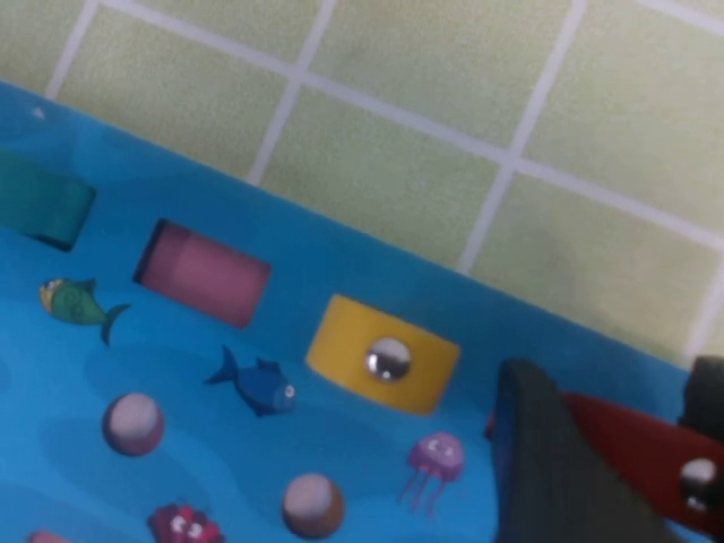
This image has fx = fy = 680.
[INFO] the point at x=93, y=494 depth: 14 centimetres
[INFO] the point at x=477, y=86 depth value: 15 centimetres
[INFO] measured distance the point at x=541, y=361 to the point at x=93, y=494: 10 centimetres
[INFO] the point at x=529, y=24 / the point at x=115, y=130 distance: 9 centimetres
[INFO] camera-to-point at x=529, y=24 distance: 15 centimetres
